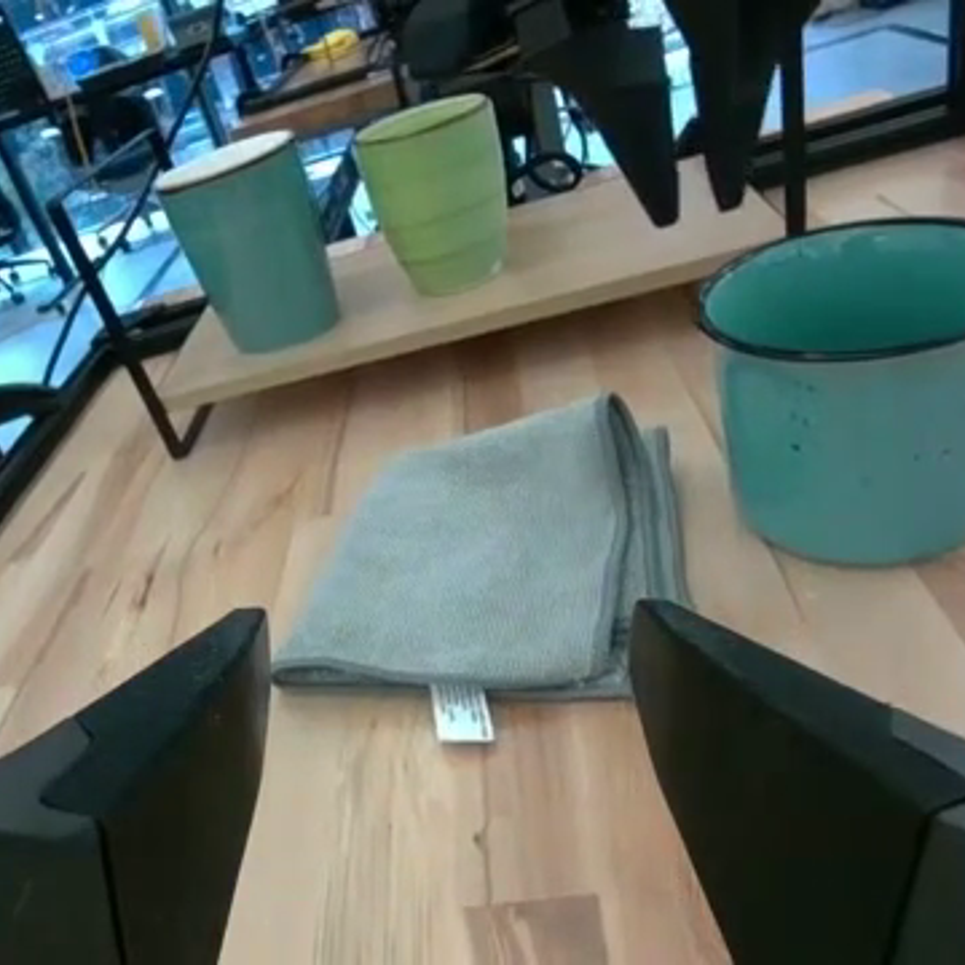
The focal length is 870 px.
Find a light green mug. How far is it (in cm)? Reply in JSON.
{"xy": [430, 162], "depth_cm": 51.1}
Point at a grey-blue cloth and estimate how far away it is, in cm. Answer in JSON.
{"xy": [507, 540], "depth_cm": 38.0}
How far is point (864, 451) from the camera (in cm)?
29.3
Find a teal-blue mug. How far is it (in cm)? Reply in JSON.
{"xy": [888, 323], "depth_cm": 34.4}
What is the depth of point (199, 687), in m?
0.08
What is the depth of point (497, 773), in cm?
30.1
